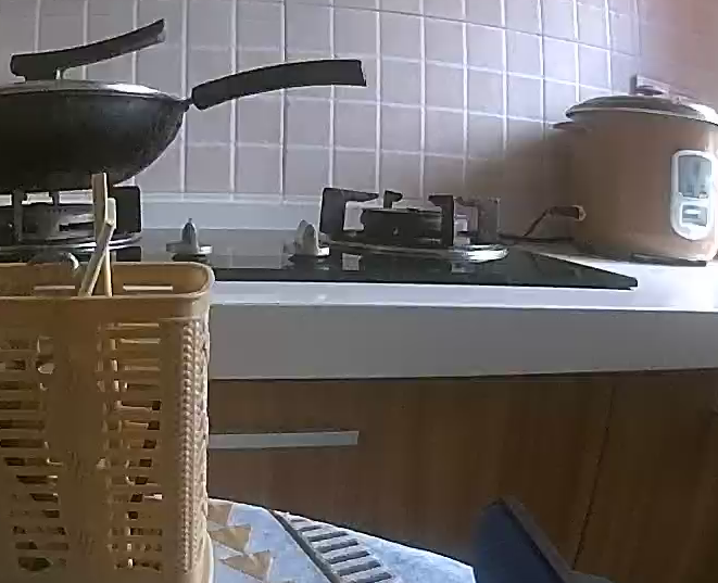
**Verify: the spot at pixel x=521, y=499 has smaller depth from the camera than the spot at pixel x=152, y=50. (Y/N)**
Y

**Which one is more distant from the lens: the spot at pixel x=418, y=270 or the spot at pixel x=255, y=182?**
The spot at pixel x=255, y=182

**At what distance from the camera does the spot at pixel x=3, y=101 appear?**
Approximately 51.9 centimeters

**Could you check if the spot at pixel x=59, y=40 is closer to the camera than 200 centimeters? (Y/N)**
Y

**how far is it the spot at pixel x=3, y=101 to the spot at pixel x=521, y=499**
Approximately 56.4 centimeters

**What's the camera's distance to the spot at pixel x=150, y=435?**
Approximately 24.6 centimeters

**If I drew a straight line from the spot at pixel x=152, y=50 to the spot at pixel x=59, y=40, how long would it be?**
Approximately 14.3 centimeters

